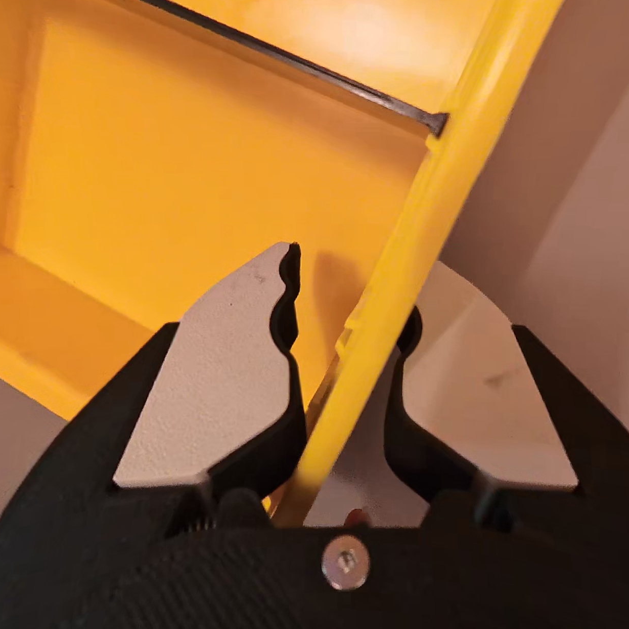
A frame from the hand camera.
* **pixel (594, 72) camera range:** 5in
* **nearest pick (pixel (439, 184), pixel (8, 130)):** Pixel (439, 184)
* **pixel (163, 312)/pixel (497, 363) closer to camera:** Pixel (497, 363)
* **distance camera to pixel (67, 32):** 7in
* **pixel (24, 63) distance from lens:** 7in
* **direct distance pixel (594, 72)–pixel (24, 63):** 9in
